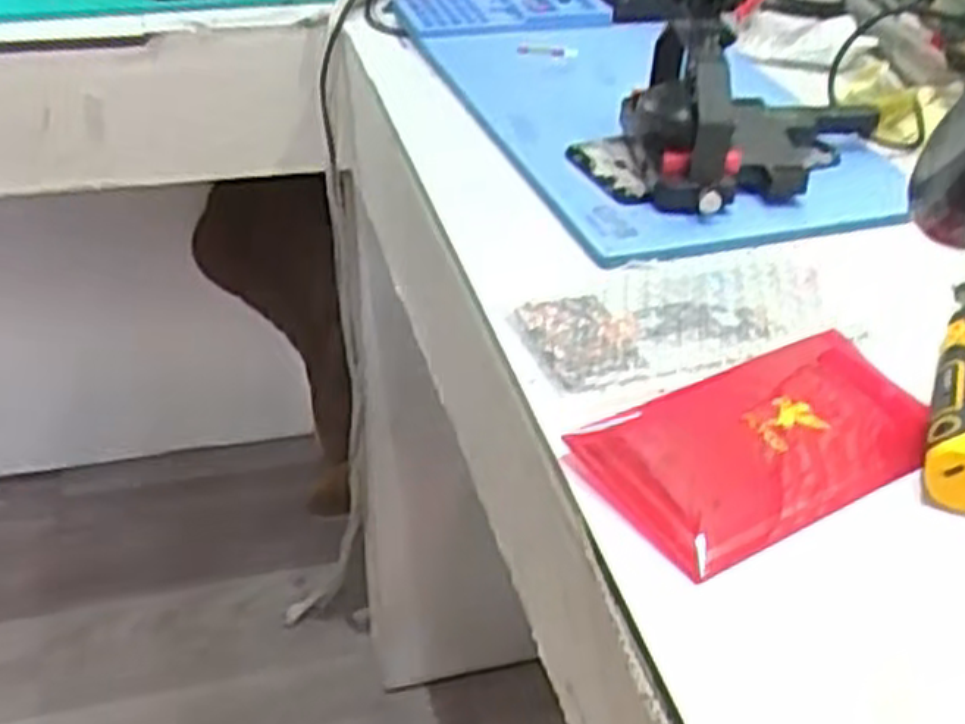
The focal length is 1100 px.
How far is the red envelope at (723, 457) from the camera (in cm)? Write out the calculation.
Opposite edges: (619, 516), (909, 393)
Actual size ~ 13.1 cm
Size in the image = sqrt((909 - 619)**2 + (516 - 393)**2) = 315 px
Depth = focal length * actual size / size in the image = 1100 * 13.1 / 315 = 45.7 cm
